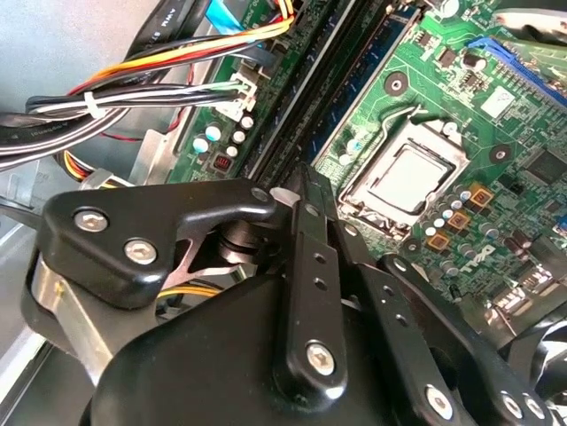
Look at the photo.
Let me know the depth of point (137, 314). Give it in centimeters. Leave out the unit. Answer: 7.1
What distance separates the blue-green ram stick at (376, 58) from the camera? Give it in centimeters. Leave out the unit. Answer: 15.1
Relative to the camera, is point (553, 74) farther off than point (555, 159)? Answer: No
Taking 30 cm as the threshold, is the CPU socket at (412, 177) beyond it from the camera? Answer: No
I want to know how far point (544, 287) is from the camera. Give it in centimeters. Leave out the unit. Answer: 23.6
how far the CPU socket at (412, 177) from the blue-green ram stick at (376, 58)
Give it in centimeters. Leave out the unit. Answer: 7.3
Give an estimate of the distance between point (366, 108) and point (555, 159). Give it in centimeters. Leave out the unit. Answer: 11.3
